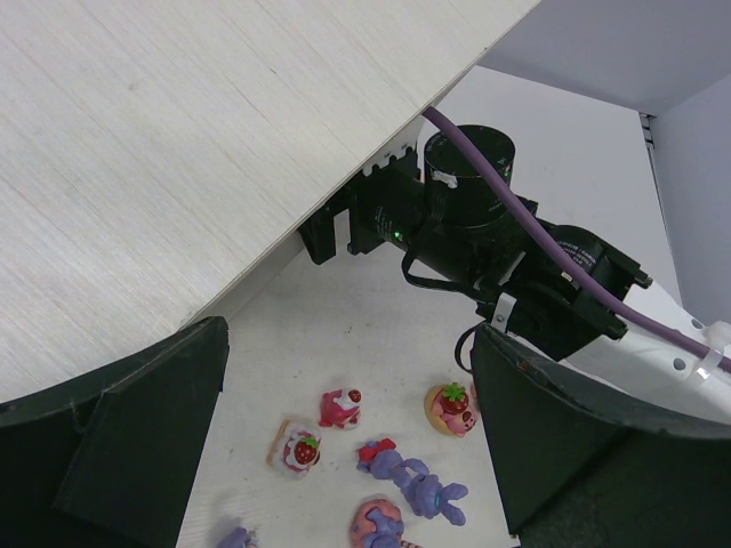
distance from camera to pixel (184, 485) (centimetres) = 12
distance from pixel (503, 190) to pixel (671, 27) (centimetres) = 68
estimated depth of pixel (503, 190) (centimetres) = 26
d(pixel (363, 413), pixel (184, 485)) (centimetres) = 41
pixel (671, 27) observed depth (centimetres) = 69
